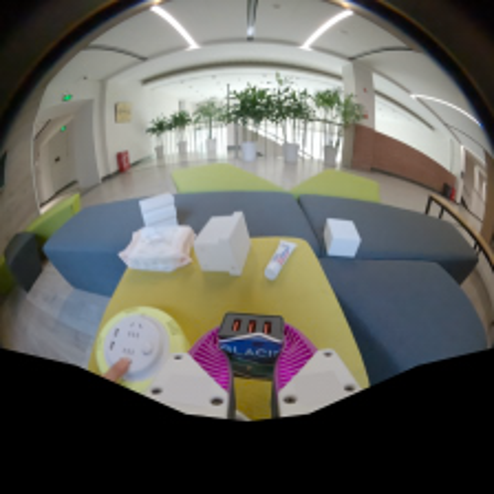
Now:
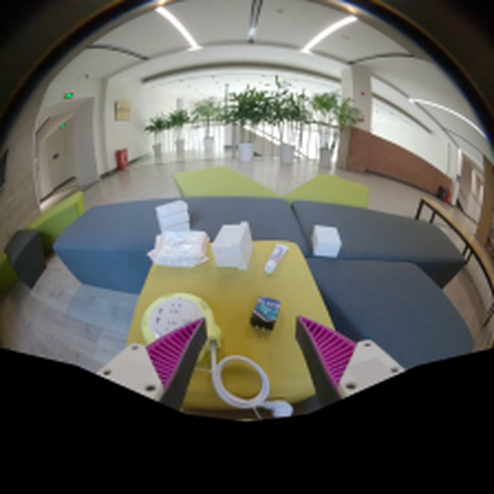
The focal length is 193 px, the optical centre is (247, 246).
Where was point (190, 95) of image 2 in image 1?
[192, 97]
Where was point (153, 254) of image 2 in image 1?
[124, 255]
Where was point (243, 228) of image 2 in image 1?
[236, 220]
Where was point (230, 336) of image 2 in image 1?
hidden
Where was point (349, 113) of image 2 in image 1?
[353, 109]
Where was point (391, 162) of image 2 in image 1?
[396, 159]
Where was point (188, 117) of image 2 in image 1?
[190, 118]
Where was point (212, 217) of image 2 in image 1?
[207, 212]
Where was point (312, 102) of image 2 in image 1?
[314, 99]
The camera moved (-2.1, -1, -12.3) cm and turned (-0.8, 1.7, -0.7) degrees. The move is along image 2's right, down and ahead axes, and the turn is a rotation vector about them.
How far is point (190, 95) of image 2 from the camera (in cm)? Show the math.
In image 1: (192, 97)
Lens distortion: too large to triangulate
Depth ~ 491.8 cm
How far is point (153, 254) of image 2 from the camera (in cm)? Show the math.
In image 1: (124, 255)
Lens distortion: too large to triangulate
Depth ~ 45.6 cm
